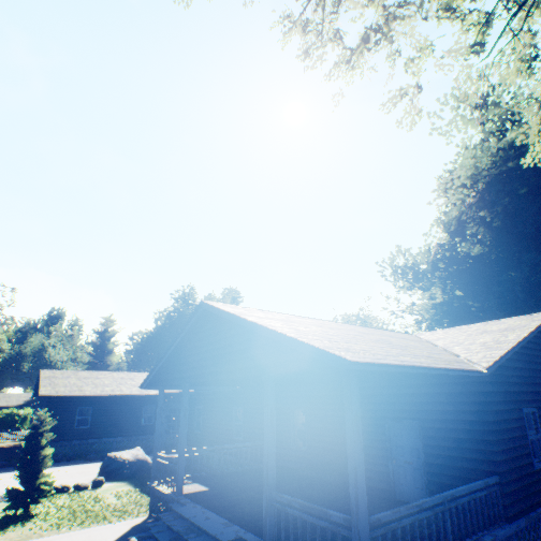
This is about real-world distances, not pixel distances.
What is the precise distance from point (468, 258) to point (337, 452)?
18.5 m

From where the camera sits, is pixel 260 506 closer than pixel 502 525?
No

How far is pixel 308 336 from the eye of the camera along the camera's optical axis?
689 centimetres

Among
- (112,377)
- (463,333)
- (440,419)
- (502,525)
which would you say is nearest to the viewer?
(502,525)

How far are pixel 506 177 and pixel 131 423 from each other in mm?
34234

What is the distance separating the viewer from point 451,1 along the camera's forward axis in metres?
8.45

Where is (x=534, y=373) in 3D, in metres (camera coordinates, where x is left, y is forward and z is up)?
(-8.49, 10.43, -3.34)

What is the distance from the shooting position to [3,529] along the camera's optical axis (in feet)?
36.3

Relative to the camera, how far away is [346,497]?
998 centimetres

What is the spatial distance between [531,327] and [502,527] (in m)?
5.64

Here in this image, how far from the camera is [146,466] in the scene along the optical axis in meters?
18.6

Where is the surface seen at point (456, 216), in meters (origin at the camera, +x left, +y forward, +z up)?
(-13.06, 23.73, 3.67)

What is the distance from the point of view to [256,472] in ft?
45.2

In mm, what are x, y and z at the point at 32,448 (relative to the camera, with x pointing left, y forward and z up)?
(9036, 13081, -6842)

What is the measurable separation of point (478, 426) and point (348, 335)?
4005 millimetres

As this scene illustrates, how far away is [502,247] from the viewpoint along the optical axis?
2397cm

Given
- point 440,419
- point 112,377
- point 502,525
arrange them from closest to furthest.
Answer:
point 502,525 < point 440,419 < point 112,377

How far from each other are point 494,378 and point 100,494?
16433mm

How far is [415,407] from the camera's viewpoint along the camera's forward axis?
9734 millimetres

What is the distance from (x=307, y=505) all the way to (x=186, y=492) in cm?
696

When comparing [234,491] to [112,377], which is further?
[112,377]

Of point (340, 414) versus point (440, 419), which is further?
point (340, 414)

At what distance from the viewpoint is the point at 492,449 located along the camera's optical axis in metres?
7.88
